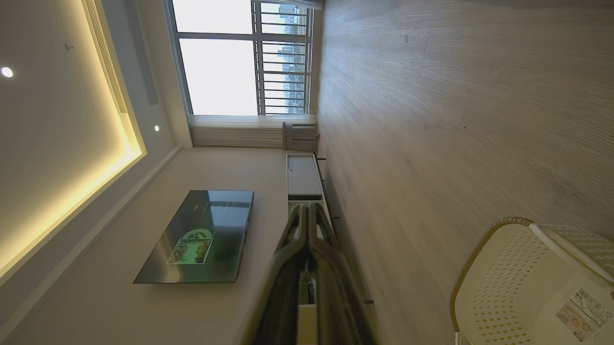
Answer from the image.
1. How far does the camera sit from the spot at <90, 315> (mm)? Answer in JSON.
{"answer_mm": 1578}
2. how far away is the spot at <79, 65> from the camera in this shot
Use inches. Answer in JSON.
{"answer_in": 98.7}
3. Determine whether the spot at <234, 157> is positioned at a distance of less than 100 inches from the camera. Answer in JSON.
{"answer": false}
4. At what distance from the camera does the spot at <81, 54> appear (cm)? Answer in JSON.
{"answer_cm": 253.4}
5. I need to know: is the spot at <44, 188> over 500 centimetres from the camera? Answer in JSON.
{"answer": false}
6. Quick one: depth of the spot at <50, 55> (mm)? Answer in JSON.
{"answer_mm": 2191}
